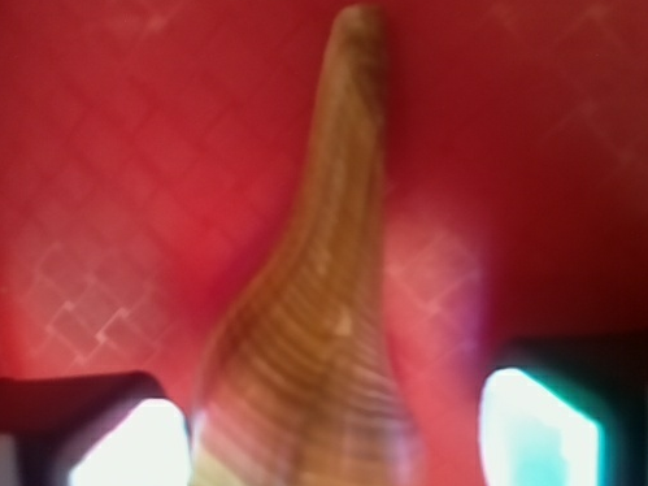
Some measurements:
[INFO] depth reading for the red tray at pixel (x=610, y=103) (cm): 5.3
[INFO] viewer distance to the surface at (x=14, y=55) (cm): 6.2
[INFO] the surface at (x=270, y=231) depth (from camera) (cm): 6.7
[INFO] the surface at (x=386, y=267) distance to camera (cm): 6.4
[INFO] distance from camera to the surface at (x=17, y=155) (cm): 6.8
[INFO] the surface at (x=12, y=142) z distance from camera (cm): 6.7
